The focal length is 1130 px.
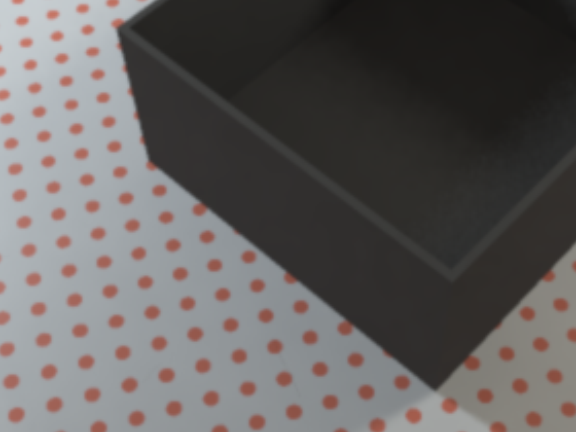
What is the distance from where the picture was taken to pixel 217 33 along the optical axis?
50.0 centimetres

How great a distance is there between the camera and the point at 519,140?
52.0cm

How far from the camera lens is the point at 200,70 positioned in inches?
19.99

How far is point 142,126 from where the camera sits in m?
0.502

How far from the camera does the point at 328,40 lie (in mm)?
559

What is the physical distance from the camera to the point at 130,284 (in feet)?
1.606

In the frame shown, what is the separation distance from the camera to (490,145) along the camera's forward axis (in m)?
0.519

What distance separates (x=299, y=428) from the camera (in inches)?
17.70
